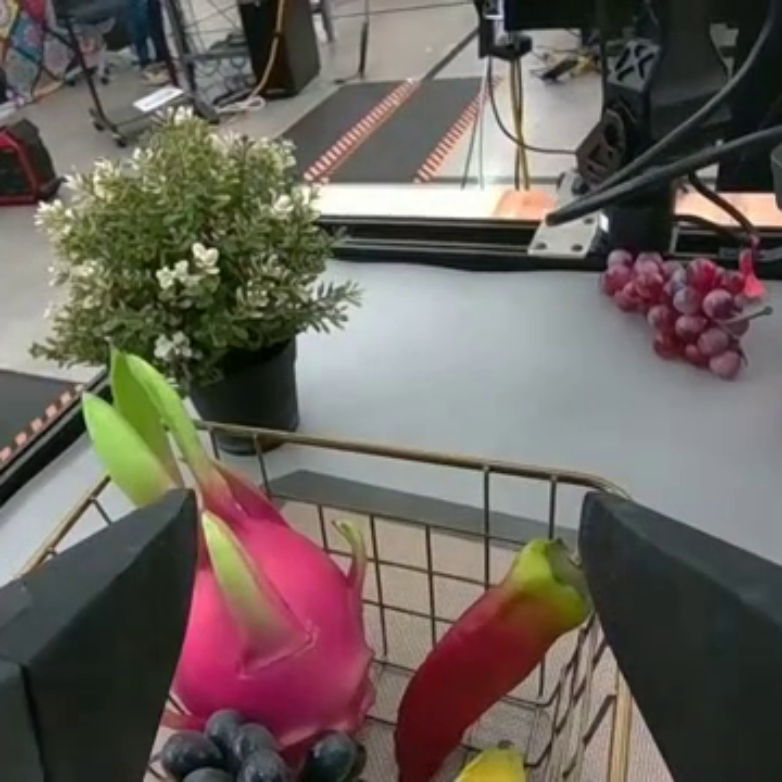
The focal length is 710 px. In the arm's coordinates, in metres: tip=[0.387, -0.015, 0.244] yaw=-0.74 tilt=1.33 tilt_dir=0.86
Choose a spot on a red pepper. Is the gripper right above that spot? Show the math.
Red pepper: pixel (485, 654)
Where the gripper would land: below the image
Offset right in the image: about 0.031 m
Offset up in the image: about 0.086 m
Image right, in the arm's axes = (cos(yaw), sin(yaw)) = (cos(-0.74), sin(-0.74)) = (0.738, -0.674)
Image up, in the arm's axes = (-sin(yaw), cos(yaw)) = (0.674, 0.738)
Move = offset right * image right + offset up * image up = 0.031 * (0.738, -0.674) + 0.086 * (0.674, 0.738) = (0.081, 0.043) m
Target = tip + move = (0.387, -0.015) + (0.081, 0.043) = (0.468, 0.028) m
Length of the move = sqrt(0.081^2 + 0.043^2) = 0.092 m
Lined up (within 0.02 m)? 0.092 >= 0.02, so no
